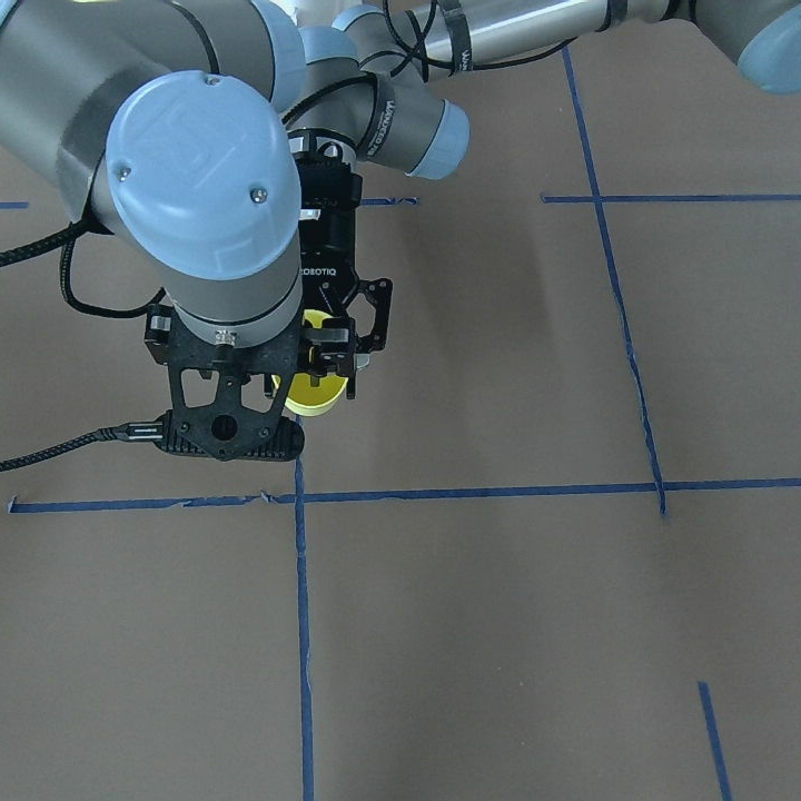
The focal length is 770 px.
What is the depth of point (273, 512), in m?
0.823
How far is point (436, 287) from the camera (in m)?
0.956
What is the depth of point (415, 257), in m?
0.970
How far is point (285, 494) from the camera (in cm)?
83.6
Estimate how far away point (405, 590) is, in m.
0.797
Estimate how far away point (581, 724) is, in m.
0.753
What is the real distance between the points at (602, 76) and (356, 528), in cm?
76.7
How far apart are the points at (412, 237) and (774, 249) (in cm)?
47.8
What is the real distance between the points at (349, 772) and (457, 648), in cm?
15.8
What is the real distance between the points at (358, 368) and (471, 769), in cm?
40.0
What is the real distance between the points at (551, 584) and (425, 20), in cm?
60.0
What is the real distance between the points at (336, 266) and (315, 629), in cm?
36.5
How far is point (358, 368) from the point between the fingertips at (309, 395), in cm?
4.8
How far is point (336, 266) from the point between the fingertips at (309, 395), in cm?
11.5
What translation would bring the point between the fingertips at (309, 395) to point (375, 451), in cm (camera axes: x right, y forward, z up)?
6.3, 19.2, -5.9
